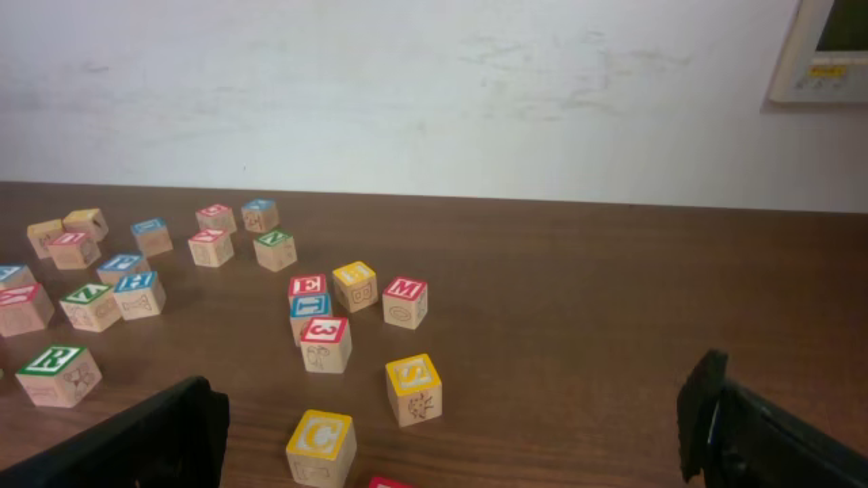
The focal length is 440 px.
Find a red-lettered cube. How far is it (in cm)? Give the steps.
Location: (404, 296)
Endpoints: (399, 326), (410, 278)
Span in the image = √((410 − 399)² + (326 − 278)²) = 49 px
Real span ≈ 4.2 cm
Distance = focal length × real span / span in the image = 440 × 4.2 / 49 = 37.7 cm
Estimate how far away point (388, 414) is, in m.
0.301
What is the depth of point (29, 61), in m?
0.601
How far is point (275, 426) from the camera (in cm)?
29.3
